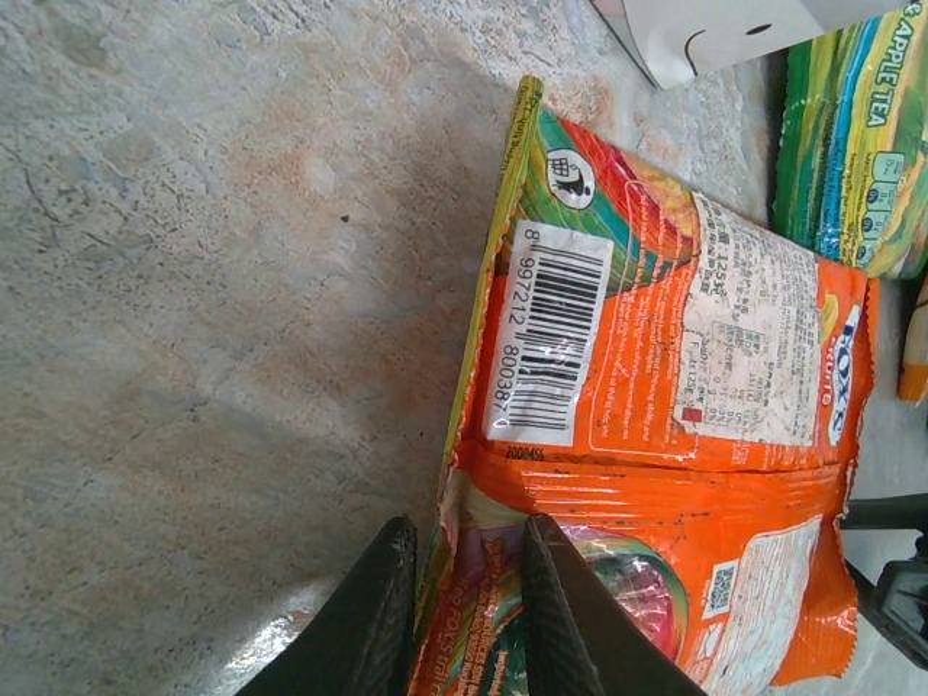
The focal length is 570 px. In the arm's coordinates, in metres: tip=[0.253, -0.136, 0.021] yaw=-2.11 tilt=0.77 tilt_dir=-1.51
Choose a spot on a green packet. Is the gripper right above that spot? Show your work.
Green packet: pixel (851, 173)
Going straight down, the gripper lands at: (470, 546)
Gap right in the image ≈ 0.138 m
Gap up in the image ≈ 0.079 m
Image right, in the arm's axes = (cos(yaw), sin(yaw)) = (cos(-2.11), sin(-2.11)) = (-0.513, -0.858)
Image up, in the arm's axes = (-sin(yaw), cos(yaw)) = (0.858, -0.513)
Move = gap right × image right + gap up × image up = 0.138 × (-0.513, -0.858) + 0.079 × (0.858, -0.513) = (-0.003, -0.159) m
New position = tip + move = (0.253, -0.136) + (-0.003, -0.159) = (0.250, -0.295) m
Length of the move = √((-0.003)² + (-0.159)²) = 0.159 m
Lined up (within 0.02 m)? 0.159 ≥ 0.02, so no
